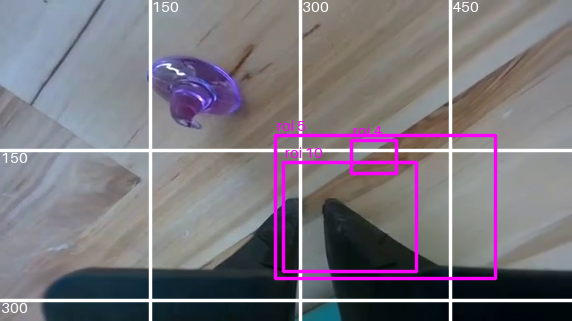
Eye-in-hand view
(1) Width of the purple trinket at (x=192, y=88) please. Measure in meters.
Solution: ~0.017 m.
